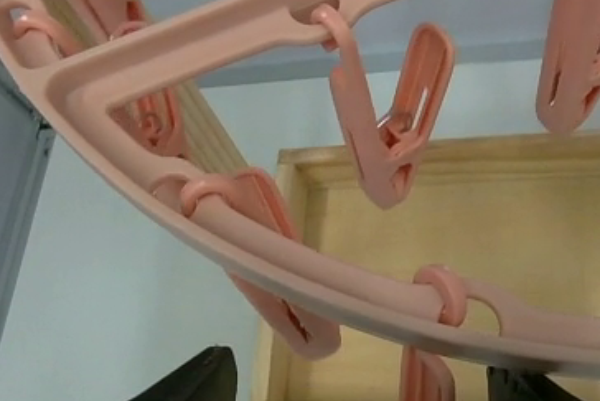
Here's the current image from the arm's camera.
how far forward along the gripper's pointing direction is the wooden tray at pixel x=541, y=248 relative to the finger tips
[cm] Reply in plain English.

Around 28.1 cm to go.

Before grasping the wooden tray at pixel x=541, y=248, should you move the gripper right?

yes

